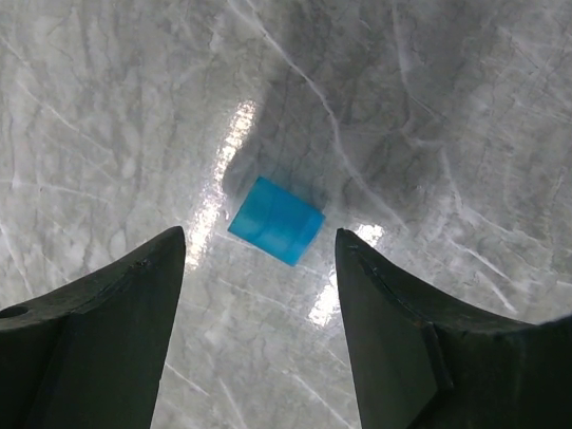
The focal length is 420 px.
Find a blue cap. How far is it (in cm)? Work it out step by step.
Location: (275, 221)
Endpoints: (244, 203), (310, 242)
Apparent size = sqrt((310 - 244)^2 + (242 - 203)^2) = 77 px
Physical size ≈ 2.9 cm
Distance = focal length * physical size / apparent size = 420 * 2.9 / 77 = 15.8 cm
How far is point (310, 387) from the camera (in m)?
0.202
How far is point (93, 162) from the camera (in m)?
0.179
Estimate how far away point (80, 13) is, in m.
0.156
